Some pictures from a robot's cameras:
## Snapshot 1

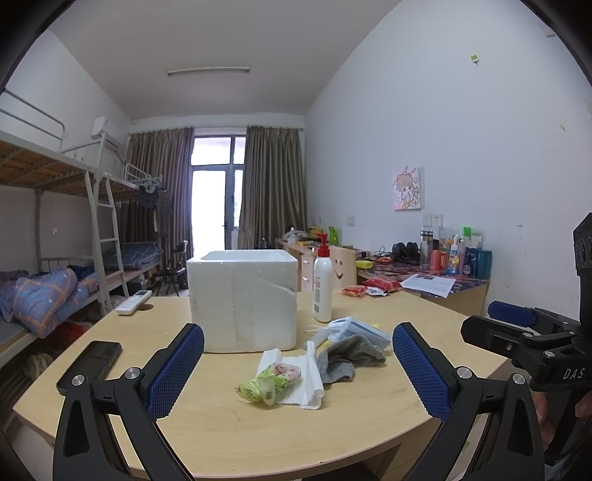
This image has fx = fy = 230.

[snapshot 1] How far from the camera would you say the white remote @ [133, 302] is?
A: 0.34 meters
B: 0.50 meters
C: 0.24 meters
B
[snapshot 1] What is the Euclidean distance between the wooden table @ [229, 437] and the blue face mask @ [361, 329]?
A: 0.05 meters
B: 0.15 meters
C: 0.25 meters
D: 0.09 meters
C
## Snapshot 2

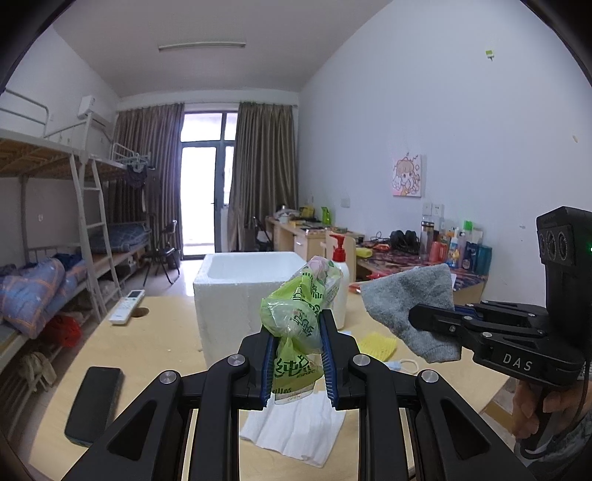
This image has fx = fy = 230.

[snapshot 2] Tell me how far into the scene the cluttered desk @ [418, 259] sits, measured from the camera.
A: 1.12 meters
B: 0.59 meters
A
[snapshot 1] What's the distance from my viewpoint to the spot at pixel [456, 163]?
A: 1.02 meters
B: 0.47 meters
A
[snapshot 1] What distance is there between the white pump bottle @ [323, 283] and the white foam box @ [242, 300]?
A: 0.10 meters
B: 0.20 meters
B
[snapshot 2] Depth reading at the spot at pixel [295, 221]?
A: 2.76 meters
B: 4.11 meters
A
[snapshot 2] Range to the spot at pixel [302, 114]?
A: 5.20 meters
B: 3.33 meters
B
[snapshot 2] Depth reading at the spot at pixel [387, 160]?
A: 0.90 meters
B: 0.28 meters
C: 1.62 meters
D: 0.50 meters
C
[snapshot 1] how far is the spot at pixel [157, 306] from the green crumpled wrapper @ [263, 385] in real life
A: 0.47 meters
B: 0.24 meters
A
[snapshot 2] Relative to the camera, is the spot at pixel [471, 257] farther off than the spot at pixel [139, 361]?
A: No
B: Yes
B
